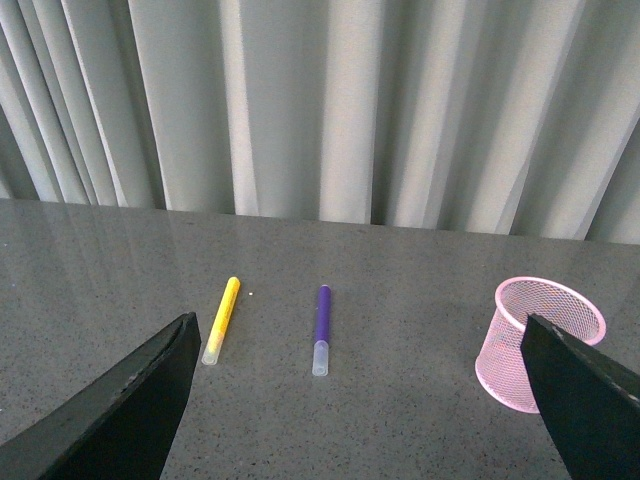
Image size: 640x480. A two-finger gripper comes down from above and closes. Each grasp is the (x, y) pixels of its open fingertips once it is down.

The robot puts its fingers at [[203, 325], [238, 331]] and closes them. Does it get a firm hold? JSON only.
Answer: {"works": true}

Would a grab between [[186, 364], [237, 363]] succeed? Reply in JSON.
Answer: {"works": false, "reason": "off_balance"}

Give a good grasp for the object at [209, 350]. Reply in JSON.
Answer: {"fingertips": [[209, 318], [239, 320]]}

